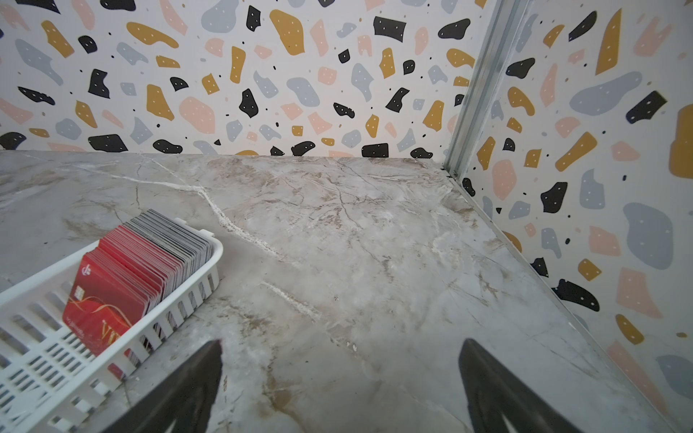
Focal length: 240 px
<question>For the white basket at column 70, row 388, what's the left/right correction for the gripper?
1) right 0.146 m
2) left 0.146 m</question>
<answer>2</answer>
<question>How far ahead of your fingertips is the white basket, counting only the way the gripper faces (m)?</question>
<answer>0.014 m</answer>
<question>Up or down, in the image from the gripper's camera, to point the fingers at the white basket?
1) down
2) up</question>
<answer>1</answer>
